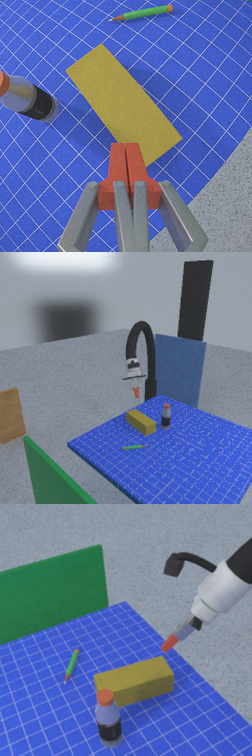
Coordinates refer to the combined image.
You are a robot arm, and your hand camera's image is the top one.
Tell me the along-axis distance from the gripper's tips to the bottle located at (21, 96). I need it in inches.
3.4
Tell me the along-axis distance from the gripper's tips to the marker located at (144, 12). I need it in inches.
9.1
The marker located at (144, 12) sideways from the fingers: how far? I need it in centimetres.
4.5 right
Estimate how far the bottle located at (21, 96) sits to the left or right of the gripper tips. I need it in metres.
0.119 left
